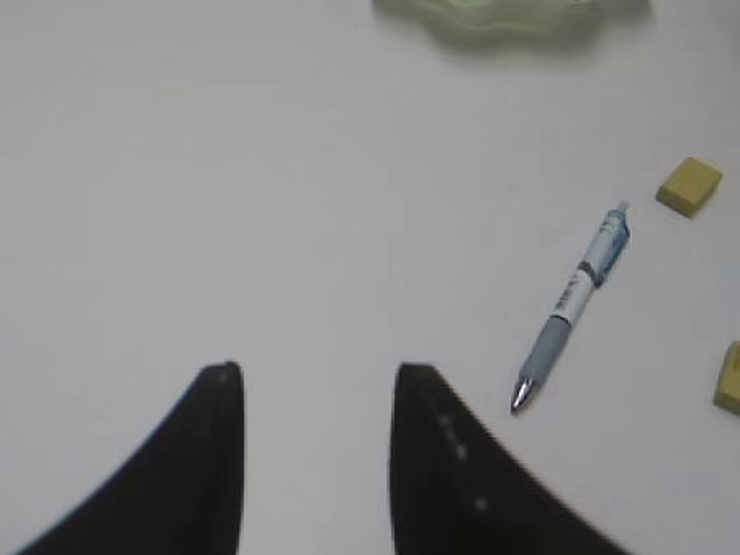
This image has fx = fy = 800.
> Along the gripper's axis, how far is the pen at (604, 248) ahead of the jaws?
Approximately 29.2 cm.
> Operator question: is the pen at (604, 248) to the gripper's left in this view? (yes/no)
No
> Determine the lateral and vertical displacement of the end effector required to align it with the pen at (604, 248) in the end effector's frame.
Right: 15.8 cm; down: 10.2 cm.
